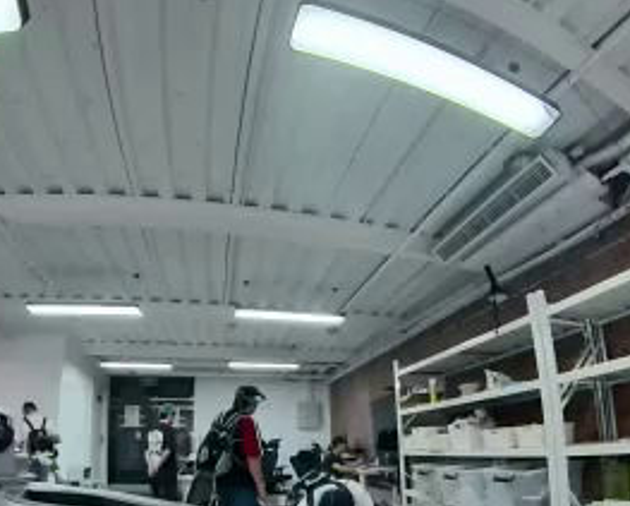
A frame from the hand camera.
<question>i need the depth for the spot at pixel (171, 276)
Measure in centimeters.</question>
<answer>The depth is 382.9 cm.</answer>
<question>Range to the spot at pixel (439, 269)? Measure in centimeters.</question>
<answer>About 380.5 cm from the camera.</answer>
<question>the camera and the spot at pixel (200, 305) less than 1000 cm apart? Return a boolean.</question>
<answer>true</answer>
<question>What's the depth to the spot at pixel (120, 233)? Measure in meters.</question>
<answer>I'd say 3.093 m.</answer>
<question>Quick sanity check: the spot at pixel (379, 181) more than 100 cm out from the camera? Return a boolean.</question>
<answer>true</answer>
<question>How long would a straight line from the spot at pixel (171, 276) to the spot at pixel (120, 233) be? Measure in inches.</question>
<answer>The distance is about 34.2 in.</answer>
